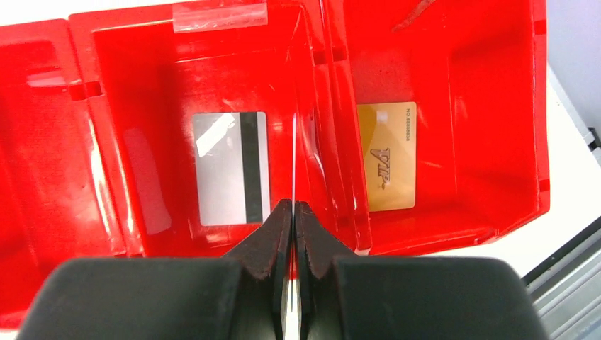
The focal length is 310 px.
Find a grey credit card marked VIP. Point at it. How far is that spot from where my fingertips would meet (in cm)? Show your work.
Where the fingertips would meet: pixel (291, 207), depth: about 14.9 cm
Grey credit card marked VIP: pixel (230, 134), depth: about 22.8 cm
Forward = object depth - fingertip depth = 22.8 - 14.9 = 7.9 cm
Right of the fingertips: about -4.7 cm
Down from the fingertips: about -4.4 cm
Distance = sqrt(forward^2 + right^2 + down^2) = sqrt(7.9^2 + (-4.7)^2 + (-4.4)^2) = 10.2 cm
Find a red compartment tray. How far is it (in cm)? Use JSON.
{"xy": [107, 76], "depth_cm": 14.9}
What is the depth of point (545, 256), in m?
0.279
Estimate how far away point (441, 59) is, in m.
0.232
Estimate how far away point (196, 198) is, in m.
0.233
